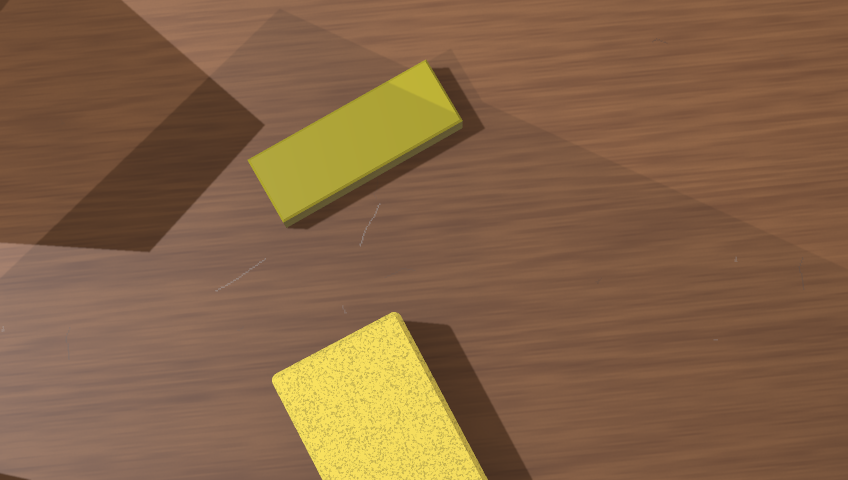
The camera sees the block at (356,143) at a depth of 0.656 m.
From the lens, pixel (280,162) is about 0.655 m away.
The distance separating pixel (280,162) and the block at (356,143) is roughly 0.032 m.
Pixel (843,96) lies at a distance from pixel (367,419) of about 0.242 m.
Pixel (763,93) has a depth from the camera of 0.674 m.
